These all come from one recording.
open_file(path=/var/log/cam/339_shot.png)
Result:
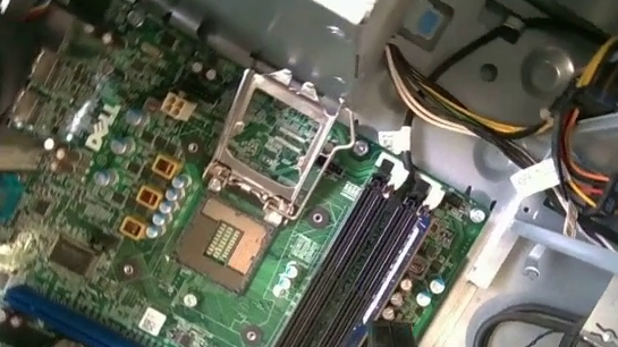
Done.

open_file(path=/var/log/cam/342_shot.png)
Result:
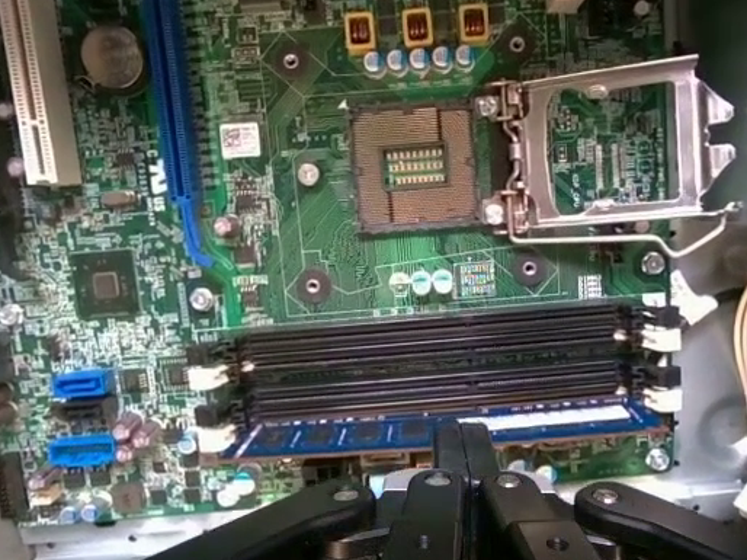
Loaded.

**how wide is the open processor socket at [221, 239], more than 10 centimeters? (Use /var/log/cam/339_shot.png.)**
no

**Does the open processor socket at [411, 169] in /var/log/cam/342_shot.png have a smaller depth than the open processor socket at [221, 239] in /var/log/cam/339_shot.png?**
yes

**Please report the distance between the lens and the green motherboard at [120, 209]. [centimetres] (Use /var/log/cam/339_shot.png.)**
23.7 centimeters

